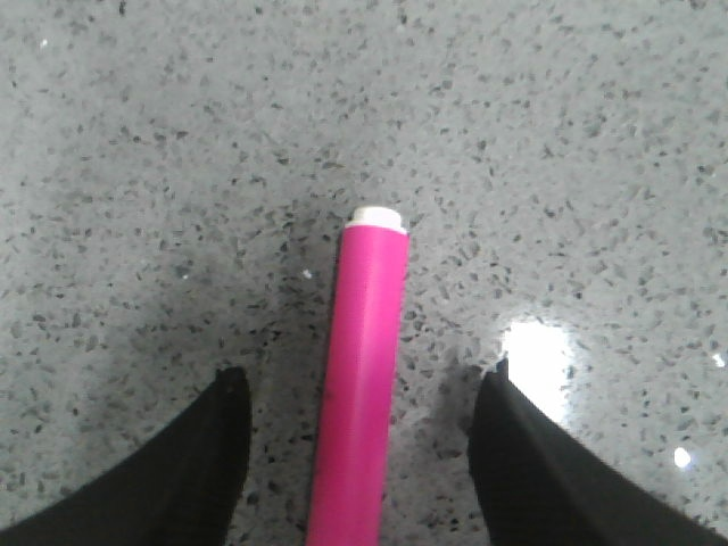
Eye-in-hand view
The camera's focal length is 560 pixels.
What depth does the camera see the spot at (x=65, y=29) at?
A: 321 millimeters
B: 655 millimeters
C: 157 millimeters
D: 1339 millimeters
C
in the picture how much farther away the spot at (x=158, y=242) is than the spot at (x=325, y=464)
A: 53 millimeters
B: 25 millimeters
B
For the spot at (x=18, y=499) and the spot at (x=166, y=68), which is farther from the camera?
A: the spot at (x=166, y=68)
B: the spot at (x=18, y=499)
A
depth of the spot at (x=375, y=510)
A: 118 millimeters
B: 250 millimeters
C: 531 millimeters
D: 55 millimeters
A
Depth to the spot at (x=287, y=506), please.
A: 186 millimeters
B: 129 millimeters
B
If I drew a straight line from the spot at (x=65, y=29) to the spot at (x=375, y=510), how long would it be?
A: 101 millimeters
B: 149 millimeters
B
